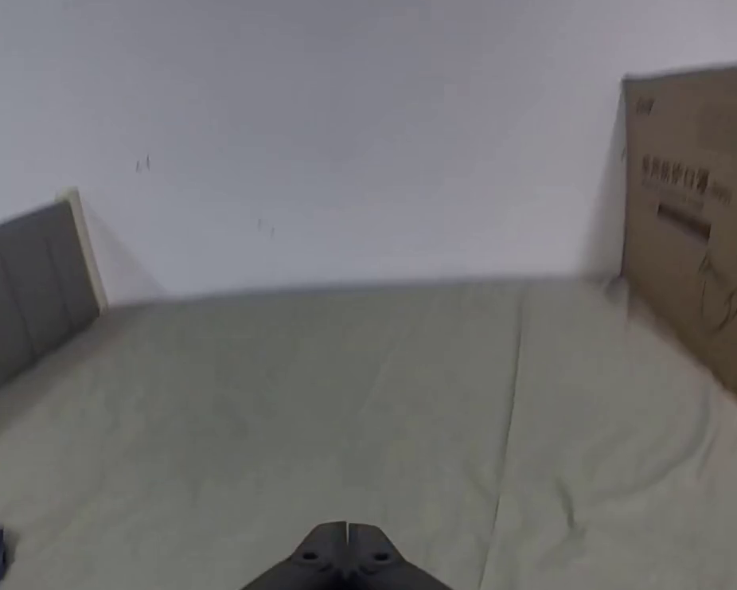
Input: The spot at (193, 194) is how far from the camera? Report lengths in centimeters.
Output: 114.2 cm
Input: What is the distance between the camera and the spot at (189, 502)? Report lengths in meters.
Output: 0.474 m
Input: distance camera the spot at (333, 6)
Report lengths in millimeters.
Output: 940 mm
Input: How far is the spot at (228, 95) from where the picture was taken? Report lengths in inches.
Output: 41.0 in
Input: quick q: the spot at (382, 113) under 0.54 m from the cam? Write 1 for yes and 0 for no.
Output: 0
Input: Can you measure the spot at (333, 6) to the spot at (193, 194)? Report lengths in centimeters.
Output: 60.0 cm
